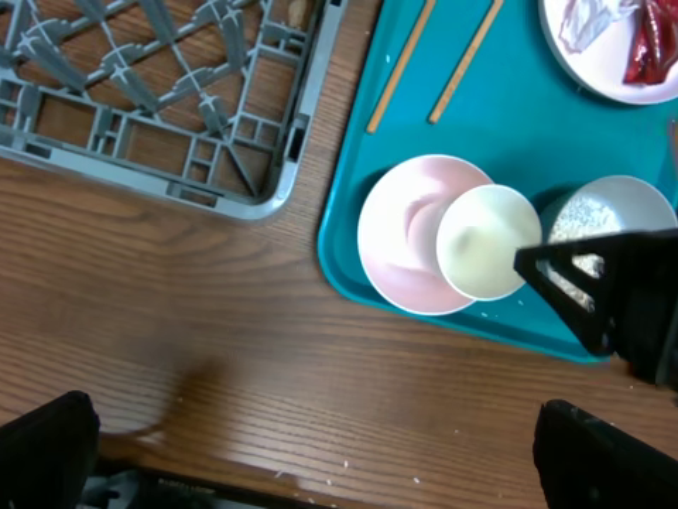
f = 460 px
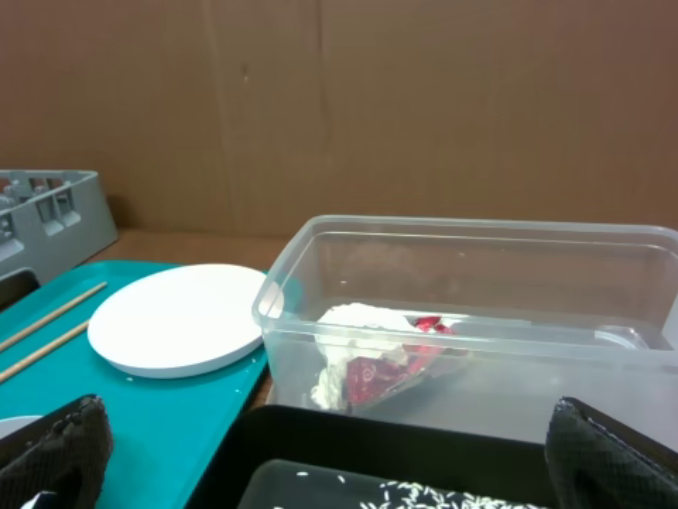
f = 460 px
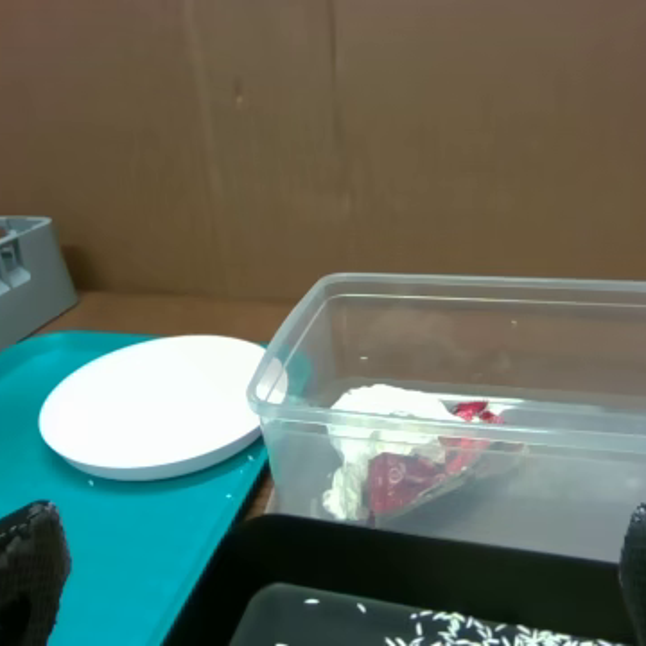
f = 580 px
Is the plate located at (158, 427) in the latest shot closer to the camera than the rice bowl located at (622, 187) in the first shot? No
